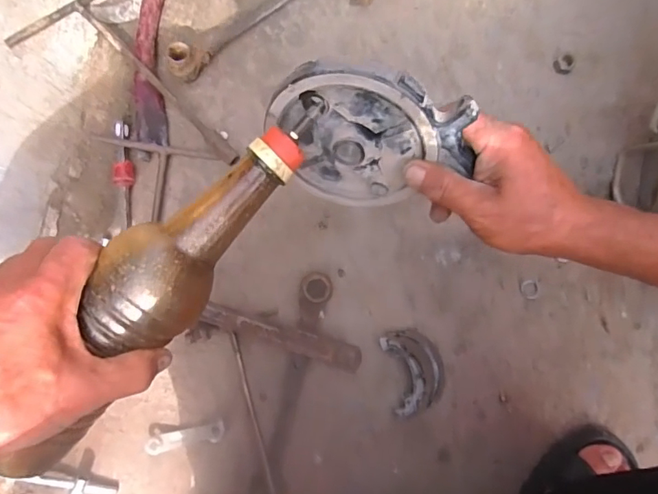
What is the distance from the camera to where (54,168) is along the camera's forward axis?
623 millimetres

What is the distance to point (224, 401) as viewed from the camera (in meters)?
0.594

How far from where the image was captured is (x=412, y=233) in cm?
61.1

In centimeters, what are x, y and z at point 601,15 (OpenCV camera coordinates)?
(36.3, -30.6, 63.6)

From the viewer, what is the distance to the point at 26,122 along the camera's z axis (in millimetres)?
610

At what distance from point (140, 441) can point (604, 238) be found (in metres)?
0.555

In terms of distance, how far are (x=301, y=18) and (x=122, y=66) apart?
0.810 ft

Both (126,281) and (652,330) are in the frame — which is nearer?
(126,281)

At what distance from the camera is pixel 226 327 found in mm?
585

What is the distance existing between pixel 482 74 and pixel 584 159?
0.573 feet

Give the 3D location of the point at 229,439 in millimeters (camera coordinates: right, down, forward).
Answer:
(-122, 236, 591)

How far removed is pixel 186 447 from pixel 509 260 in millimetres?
464

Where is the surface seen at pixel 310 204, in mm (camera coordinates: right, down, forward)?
(-23, -55, 627)

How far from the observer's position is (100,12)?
644 mm

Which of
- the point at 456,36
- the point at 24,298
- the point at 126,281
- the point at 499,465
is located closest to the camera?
the point at 24,298

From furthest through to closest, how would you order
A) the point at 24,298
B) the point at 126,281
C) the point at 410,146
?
the point at 410,146 > the point at 126,281 > the point at 24,298

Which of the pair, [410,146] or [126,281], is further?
[410,146]

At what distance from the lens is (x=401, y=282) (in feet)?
1.993

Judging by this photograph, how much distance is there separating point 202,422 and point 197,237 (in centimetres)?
36.2

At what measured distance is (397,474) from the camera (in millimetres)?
578

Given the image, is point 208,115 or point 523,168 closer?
point 523,168

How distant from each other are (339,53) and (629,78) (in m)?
0.388

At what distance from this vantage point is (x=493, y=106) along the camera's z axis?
0.633 metres
